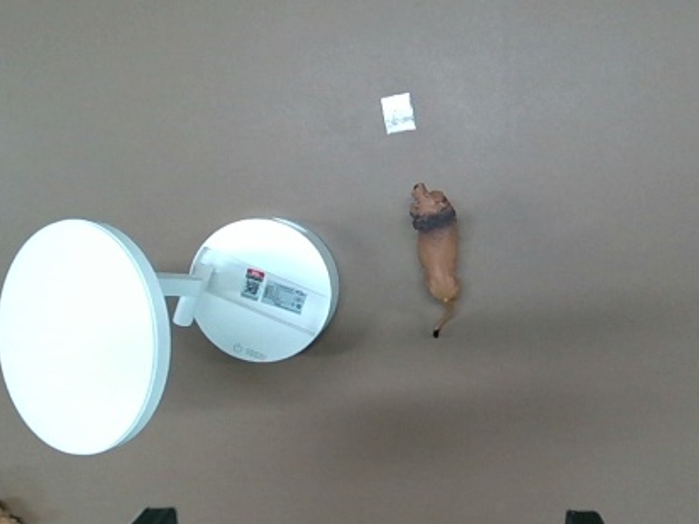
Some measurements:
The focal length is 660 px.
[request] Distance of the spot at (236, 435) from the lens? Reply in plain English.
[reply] 0.589 metres or so.
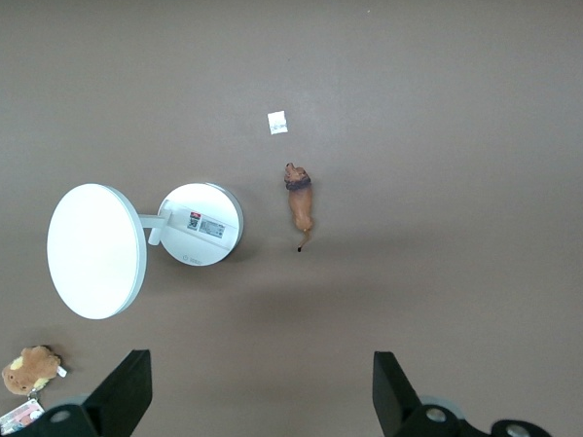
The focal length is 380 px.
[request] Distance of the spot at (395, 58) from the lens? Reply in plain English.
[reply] 0.519 metres or so.
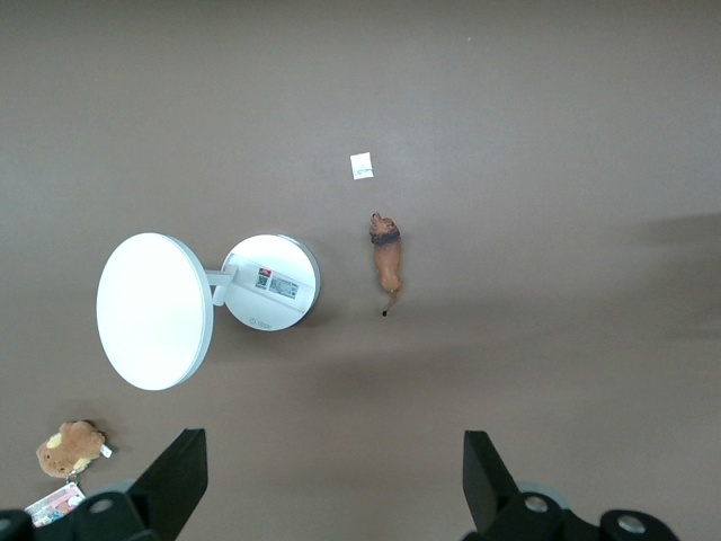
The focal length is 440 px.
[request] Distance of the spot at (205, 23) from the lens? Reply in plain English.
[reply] 0.525 metres or so.
